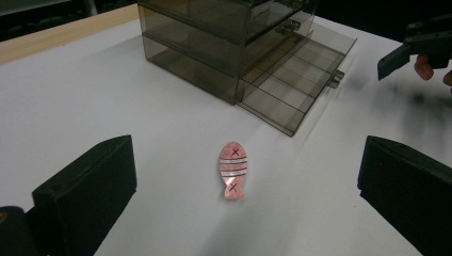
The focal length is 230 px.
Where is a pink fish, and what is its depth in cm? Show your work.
Pixel: (232, 157)
Endpoints: (220, 170), (246, 170)
Size in the image = 246 − 220 = 26 px
Real size ≈ 2.2 cm
Distance from the camera = focal length × real size ÷ size in the image = 230 × 2.2 ÷ 26 = 19.5 cm
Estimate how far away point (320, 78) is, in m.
0.308
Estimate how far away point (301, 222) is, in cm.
17.2
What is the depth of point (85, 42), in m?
0.298
